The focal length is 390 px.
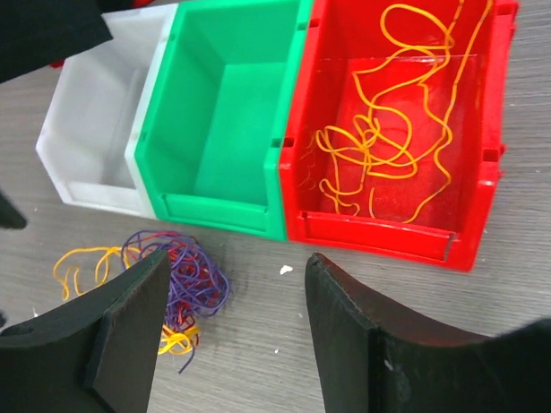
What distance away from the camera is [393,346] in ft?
0.21

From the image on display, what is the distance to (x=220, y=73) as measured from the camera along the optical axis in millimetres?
380

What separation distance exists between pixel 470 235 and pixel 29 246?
0.44 metres

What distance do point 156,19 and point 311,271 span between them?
295mm

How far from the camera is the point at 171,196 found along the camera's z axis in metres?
0.32

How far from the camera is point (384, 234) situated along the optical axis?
25.4cm

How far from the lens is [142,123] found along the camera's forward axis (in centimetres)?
30.2

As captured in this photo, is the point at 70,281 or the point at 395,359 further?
the point at 70,281

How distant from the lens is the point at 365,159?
31.1 cm

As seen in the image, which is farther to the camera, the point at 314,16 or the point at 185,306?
the point at 185,306

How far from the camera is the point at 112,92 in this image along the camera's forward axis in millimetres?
406

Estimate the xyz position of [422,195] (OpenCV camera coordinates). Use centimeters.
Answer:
(10.6, -0.8, 29.1)

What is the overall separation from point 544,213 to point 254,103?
24.0 centimetres

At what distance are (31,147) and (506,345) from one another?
0.55m

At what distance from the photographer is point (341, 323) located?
0.10 meters

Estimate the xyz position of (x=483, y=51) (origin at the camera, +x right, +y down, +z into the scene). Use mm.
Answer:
(125, -93, 245)

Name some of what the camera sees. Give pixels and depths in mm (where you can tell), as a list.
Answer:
- red bin (387, 236): 254 mm
- green bin (212, 211): 303 mm
- white bin (60, 128): 352 mm
- loose orange cable (365, 150)

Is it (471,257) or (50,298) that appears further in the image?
(50,298)
